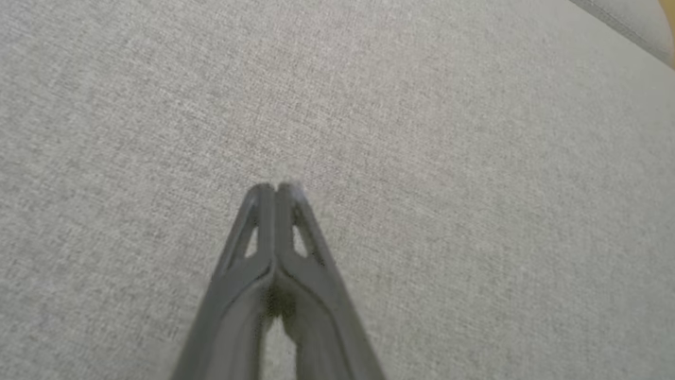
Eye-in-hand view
Q: Work out how far the spot at pixel (397, 319) is from the camera's viewpoint. Report lengths in inches.
A: Depth: 6.2 in.
Q: What distance separates the spot at pixel (19, 21) from the camera (inches)?
A: It's about 5.3 in away.
Q: The spot at pixel (436, 189) is how far from the camera (inches)?
A: 7.5 in or so.
